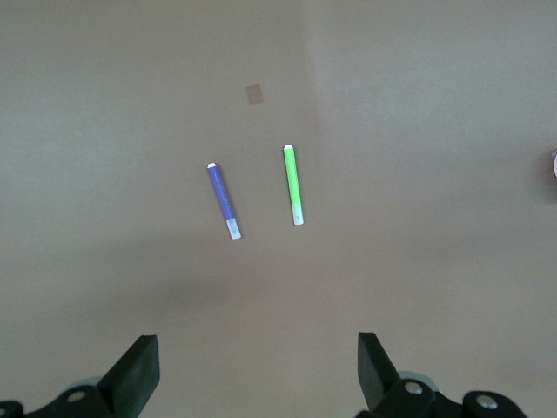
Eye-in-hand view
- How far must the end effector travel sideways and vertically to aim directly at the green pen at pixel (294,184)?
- right: 32 mm, then up: 74 mm
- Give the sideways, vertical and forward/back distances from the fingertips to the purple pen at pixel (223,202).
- left: 87 mm, then up: 44 mm, then forward: 406 mm
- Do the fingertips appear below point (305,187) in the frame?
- yes
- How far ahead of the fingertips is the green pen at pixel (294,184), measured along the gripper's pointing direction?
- roughly 402 mm
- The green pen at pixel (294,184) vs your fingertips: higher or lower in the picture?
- higher
